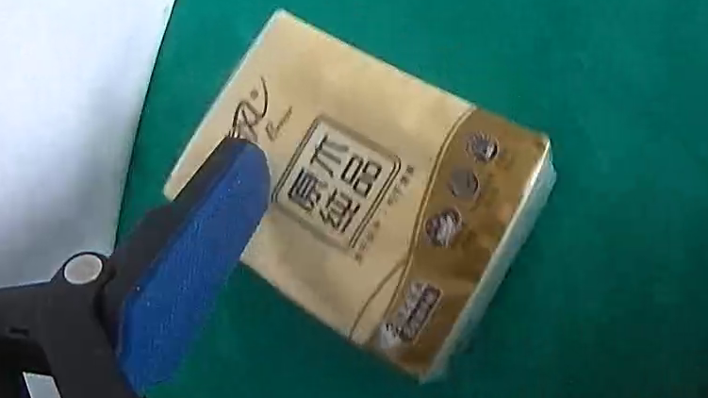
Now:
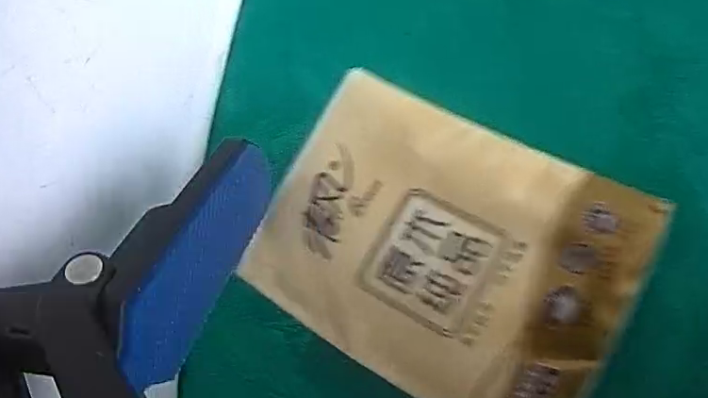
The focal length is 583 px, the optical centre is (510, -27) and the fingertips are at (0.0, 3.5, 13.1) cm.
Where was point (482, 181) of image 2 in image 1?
[379, 109]
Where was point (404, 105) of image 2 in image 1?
[318, 41]
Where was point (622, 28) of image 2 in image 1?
out of view
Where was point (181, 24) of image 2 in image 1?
out of view
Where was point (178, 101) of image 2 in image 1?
[123, 46]
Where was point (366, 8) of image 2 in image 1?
out of view
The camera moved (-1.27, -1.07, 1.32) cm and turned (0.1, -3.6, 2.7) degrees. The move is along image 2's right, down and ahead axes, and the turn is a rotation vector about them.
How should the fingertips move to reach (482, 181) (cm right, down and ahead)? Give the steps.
Match in image 1: (379, 109)
Lens distortion: small
With the camera's turn undone = (379, 109) rotated by (-0.1, 3.6, -2.7) degrees = (423, 114)
Parallax in y = 114 - 181 = -67 px
Pixels from centre = 114 - (-27) = 141 px
Depth = (focal length * move down - pixels from centre * move ahead) / parallax = (583 * (-1.07) - 141 * 1.32) / (-67) = (-623.81 - 186.12) / (-67) = -809.93 / (-67) = 12.1 cm
Right of the camera ~ -0.6 cm
Down from the camera ~ 4.5 cm
Offset = (right, down, depth) - fingertips = (-0.6, 4.5, 12.1) - (0.0, 3.5, 13.1) = (-0.6, 1.0, -1.0) cm
Is that point where the fingertips would close? yes
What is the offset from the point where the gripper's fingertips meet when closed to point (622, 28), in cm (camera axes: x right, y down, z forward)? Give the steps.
Match in image 1: out of view, so can't triangulate
Estimated depth ~ 14.8 cm
Right of the camera = (x - centre x) * depth / focal length = (622 - 510) * 14.8 / 583 = 2.8 cm
Down from the camera = (y - centre y) * depth / focal length = (28 - (-27)) * 14.8 / 583 = 1.4 cm
Offset = (right, down, depth) - fingertips = (2.8, 1.4, 14.8) - (0.0, 3.5, 13.1) = (2.8, -2.1, 1.7) cm
Is that point where the fingertips would close? no
